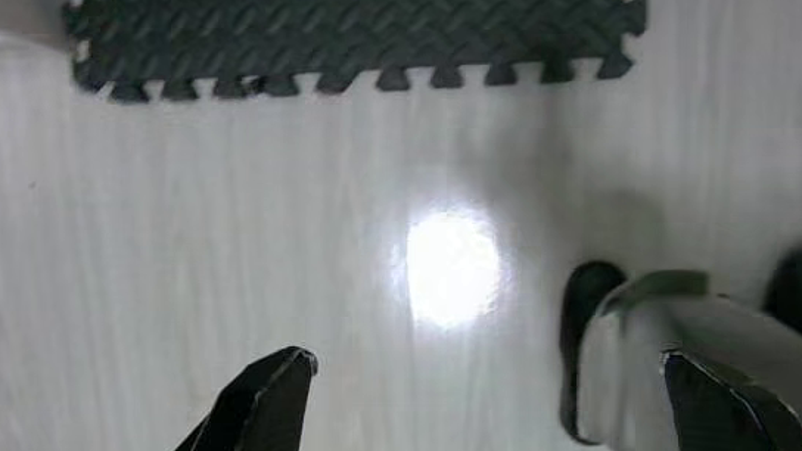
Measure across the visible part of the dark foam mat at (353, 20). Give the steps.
Actual size ~ 58.9 cm
Endpoints: (64, 20), (646, 20)
Size in the image = 646 - 64 = 582 px
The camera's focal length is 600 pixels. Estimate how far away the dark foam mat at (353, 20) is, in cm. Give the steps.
Distance = focal length * actual size / size in the image = 600 * 58.9 / 582 = 60.7 cm
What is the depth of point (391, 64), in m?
0.604
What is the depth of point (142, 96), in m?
0.630
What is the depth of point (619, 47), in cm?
58.3
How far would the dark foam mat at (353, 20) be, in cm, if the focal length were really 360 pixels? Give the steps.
Distance = focal length * actual size / size in the image = 360 * 58.9 / 582 = 36.4 cm
